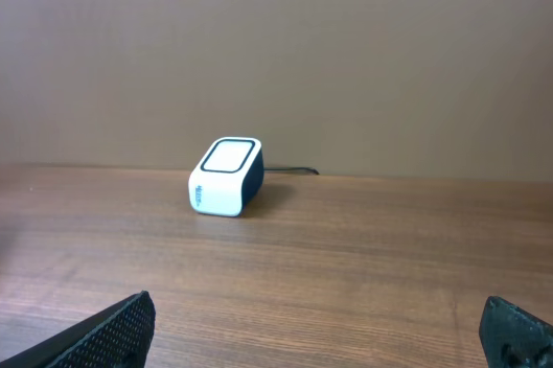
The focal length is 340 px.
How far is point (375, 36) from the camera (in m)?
0.520
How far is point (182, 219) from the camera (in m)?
0.515
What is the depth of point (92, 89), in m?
0.650
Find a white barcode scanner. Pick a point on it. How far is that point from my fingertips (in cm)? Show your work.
Where the fingertips would meet: at (317, 311), depth: about 9.5 cm
White barcode scanner: at (227, 176), depth: about 50.0 cm
Ahead = object depth - fingertip depth = 50.0 - 9.5 = 40.5 cm
Right of the fingertips: about -13.3 cm
Down from the fingertips: about -5.1 cm
Total distance = sqrt(ahead^2 + right^2 + down^2) = sqrt(40.5^2 + (-13.3)^2 + (-5.1)^2) = 42.9 cm
